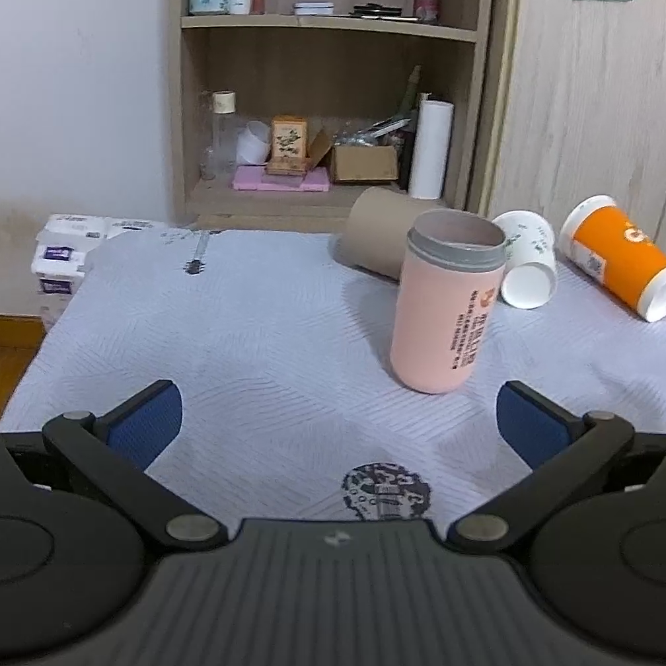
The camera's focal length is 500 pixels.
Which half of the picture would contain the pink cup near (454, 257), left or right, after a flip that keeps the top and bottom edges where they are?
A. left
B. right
A

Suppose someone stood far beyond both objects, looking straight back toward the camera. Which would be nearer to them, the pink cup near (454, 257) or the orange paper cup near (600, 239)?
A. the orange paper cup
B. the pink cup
A

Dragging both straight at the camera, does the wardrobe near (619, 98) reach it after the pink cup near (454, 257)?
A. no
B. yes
B

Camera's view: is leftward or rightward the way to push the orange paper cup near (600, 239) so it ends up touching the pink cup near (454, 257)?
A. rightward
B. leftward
B

